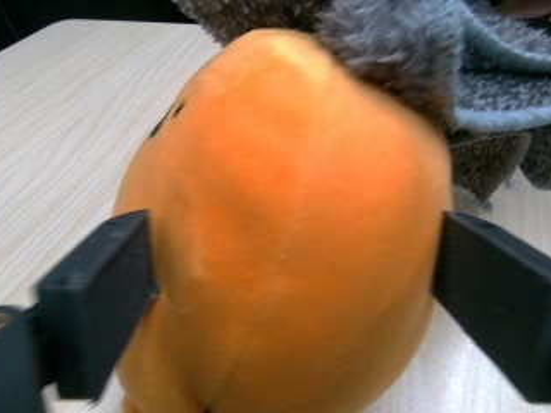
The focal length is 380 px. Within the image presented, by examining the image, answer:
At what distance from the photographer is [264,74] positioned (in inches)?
3.26

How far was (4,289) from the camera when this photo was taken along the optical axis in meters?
0.20

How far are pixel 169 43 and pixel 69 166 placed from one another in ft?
0.72

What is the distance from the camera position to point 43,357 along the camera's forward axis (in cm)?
5.9

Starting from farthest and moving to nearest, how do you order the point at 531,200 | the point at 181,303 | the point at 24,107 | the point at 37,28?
the point at 37,28 → the point at 24,107 → the point at 531,200 → the point at 181,303

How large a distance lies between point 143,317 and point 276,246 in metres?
0.04

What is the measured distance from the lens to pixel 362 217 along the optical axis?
0.07 m

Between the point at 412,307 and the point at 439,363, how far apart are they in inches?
3.81

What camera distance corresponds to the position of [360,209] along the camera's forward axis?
7.5 centimetres

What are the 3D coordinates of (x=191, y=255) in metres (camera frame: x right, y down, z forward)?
(-0.018, 0.010, 0.079)

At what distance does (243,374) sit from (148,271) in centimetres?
3.1

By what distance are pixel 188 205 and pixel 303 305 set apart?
32 mm

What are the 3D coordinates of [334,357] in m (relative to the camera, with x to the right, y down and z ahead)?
(0.013, 0.032, 0.080)

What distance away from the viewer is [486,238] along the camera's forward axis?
7.8 cm

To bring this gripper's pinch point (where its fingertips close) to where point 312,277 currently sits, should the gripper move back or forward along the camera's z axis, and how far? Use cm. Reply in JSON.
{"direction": "back", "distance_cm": 3.9}

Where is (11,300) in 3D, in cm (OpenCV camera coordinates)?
(-14.6, 5.2, 19.8)

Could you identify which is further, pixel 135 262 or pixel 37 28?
pixel 37 28

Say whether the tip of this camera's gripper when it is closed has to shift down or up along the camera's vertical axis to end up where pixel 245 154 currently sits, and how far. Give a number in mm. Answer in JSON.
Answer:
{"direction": "up", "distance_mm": 19}

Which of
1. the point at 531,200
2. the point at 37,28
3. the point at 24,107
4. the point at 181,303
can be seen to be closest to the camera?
the point at 181,303

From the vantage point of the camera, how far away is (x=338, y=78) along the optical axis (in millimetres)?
95

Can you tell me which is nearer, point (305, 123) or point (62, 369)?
point (62, 369)

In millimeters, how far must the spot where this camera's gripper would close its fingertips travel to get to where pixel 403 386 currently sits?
95

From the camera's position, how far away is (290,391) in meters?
0.08

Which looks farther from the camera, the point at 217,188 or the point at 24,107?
the point at 24,107

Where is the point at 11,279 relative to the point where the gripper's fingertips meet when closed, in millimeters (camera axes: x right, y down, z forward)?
(-158, 35, 94)

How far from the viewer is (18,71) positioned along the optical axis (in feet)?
1.35

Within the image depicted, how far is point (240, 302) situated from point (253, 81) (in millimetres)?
46
